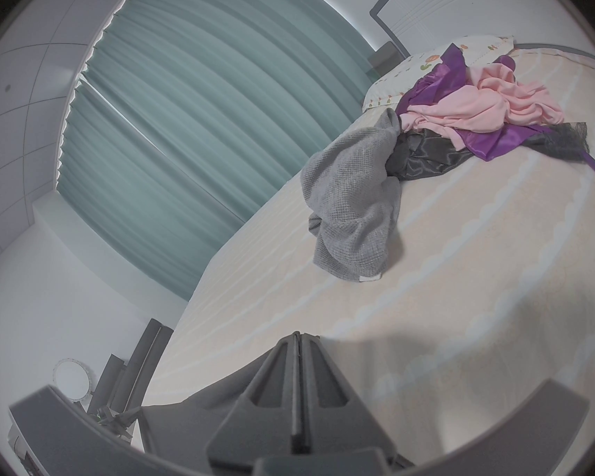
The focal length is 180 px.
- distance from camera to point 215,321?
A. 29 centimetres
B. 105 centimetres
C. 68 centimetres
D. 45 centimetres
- D
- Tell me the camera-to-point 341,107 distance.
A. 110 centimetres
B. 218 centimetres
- A
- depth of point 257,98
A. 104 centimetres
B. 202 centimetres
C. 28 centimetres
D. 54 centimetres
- A
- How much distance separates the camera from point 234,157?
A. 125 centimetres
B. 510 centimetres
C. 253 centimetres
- A
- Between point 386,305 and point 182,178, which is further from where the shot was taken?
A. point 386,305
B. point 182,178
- B
